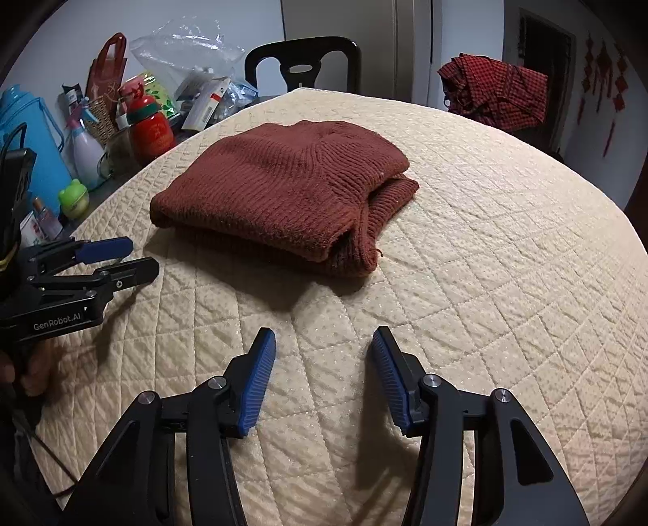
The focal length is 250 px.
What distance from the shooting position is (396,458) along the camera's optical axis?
80 mm

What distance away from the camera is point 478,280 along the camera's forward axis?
13.7 cm

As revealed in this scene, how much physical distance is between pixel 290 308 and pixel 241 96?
0.467m

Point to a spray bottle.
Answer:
(87, 150)

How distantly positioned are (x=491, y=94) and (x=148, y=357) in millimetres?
1054

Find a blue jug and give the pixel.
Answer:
(30,142)

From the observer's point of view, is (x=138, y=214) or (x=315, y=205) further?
(x=138, y=214)

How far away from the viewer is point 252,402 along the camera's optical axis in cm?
7.6

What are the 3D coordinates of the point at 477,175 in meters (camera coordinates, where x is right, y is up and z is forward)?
(0.168, 0.100, 0.216)

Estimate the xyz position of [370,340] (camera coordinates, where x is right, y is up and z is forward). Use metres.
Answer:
(0.024, -0.036, 0.119)

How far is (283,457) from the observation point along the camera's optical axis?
83mm

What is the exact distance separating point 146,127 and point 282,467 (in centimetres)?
41.7

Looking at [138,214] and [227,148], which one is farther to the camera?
[138,214]

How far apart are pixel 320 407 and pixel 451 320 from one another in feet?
0.273

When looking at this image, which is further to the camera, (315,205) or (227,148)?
(227,148)

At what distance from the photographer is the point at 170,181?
0.234 meters

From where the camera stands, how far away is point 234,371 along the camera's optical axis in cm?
8.4

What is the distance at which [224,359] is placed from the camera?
0.113 metres

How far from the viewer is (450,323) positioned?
0.121m
